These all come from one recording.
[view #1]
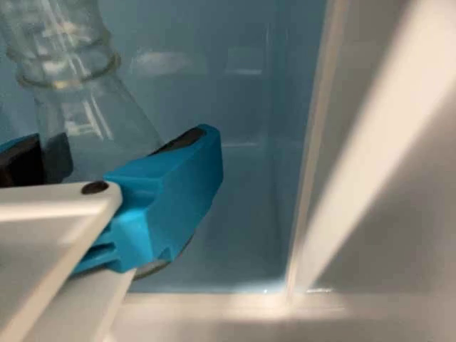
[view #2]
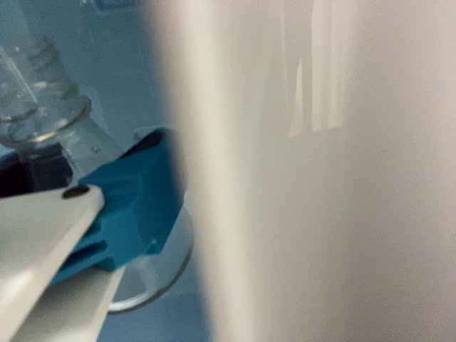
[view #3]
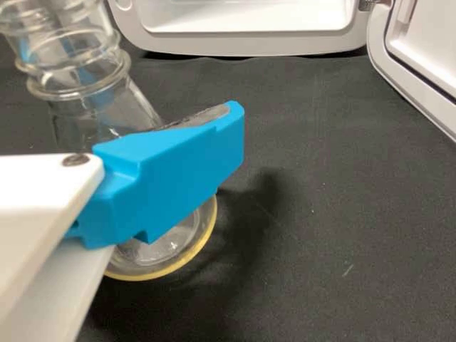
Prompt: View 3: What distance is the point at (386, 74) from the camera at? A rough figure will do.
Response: Roughly 26 cm from the viewpoint.

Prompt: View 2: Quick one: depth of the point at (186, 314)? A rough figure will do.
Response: I'd say 24 cm.

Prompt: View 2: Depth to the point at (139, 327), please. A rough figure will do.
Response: About 24 cm from the camera.

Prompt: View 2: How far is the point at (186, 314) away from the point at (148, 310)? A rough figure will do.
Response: roughly 3 cm

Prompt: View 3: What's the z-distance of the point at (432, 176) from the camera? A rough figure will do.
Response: It's roughly 20 cm from the lens.

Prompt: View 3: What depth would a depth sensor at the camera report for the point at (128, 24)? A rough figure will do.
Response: It's 33 cm away.

